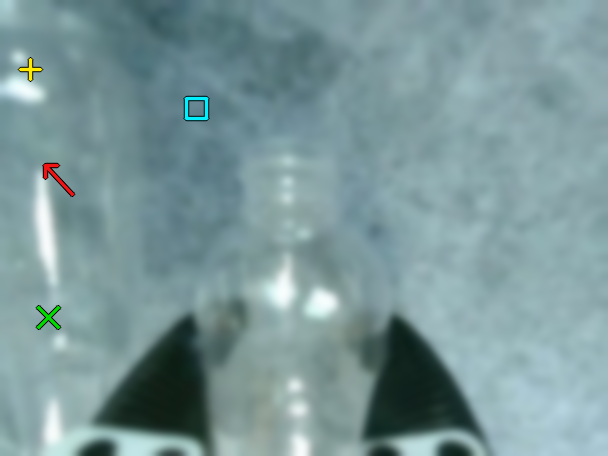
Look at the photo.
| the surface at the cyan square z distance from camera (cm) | 9.9 |
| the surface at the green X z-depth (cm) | 13.1 |
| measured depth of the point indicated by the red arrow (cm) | 10.9 |
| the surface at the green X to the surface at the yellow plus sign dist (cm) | 7.3 |
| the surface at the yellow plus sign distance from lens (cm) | 9.9 |
